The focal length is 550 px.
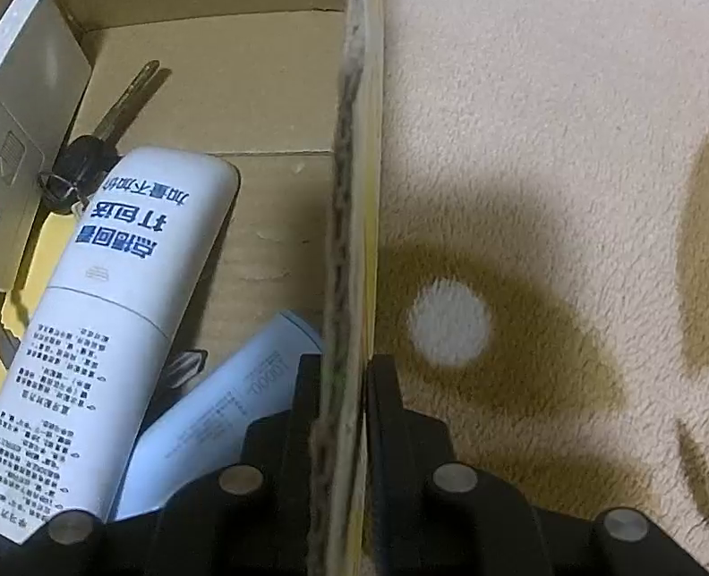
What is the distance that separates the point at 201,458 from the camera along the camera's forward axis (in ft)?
0.421

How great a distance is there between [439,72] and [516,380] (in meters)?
0.118

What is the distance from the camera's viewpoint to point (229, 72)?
19.8 centimetres

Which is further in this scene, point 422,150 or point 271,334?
point 422,150

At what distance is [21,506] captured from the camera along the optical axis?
110mm

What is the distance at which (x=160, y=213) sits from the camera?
15.3 cm

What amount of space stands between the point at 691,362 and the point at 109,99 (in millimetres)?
238

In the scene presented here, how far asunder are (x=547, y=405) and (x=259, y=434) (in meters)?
0.098

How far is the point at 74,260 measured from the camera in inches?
5.51

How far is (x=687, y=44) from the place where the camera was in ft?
0.654

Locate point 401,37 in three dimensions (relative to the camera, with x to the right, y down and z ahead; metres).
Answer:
(0.019, -0.101, 0.206)

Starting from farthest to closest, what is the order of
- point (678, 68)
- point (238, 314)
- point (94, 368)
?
point (678, 68)
point (238, 314)
point (94, 368)

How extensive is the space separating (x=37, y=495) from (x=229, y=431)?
0.172 ft

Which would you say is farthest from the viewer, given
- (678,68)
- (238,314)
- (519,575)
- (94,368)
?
(678,68)

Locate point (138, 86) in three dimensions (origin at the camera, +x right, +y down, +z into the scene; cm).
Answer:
(-8.7, -7.9, 19.8)

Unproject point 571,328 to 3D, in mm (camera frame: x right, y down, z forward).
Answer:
(68, 14, 164)

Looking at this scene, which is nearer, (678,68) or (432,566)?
(432,566)

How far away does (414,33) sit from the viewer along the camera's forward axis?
0.207 m

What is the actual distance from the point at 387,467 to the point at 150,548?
0.039 meters

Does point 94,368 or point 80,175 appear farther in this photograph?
point 80,175

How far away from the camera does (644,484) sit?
14.7 cm

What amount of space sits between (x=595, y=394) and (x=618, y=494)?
0.107 ft

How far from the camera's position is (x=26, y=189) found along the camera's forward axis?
171 millimetres
